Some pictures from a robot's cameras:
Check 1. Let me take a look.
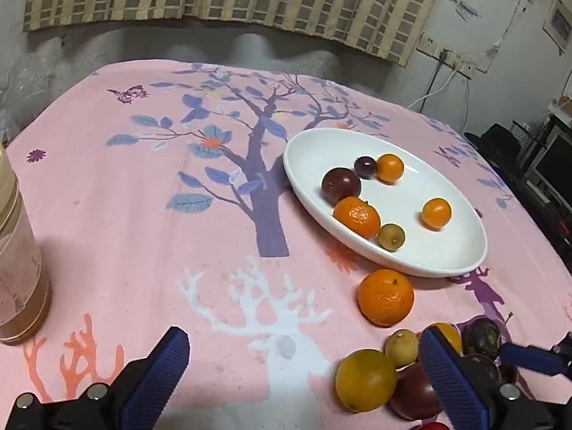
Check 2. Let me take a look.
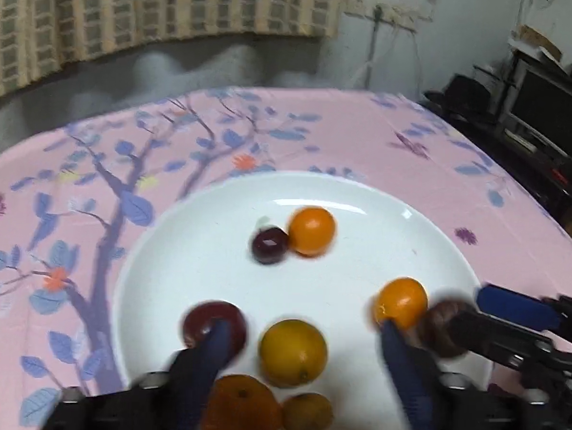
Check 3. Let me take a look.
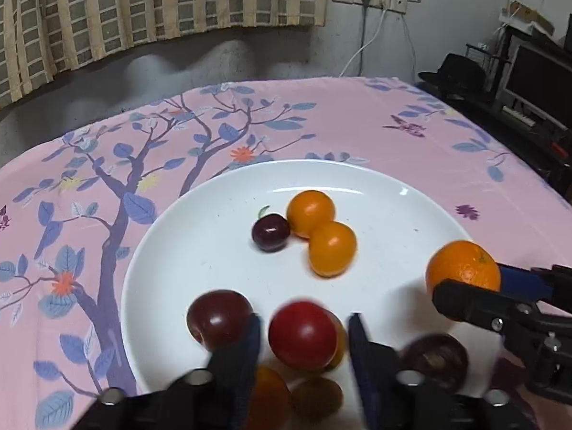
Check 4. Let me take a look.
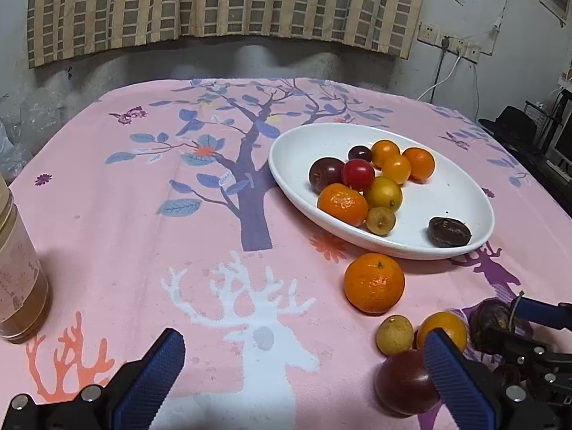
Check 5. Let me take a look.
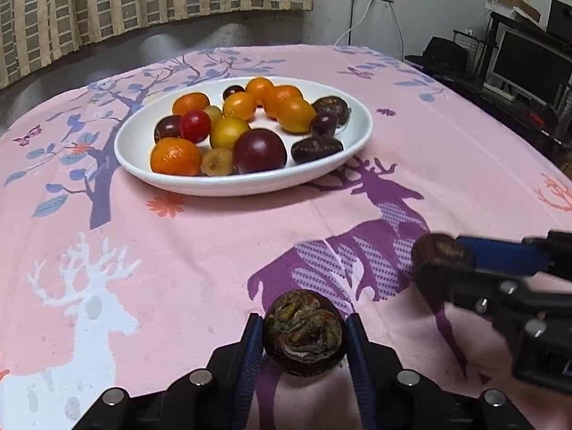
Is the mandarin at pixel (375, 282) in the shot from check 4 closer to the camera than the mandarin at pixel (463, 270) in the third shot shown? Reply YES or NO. NO.
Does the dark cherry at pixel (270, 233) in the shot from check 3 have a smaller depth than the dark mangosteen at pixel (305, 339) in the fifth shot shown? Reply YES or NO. NO.
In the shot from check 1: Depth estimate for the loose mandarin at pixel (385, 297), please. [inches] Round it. 8in.
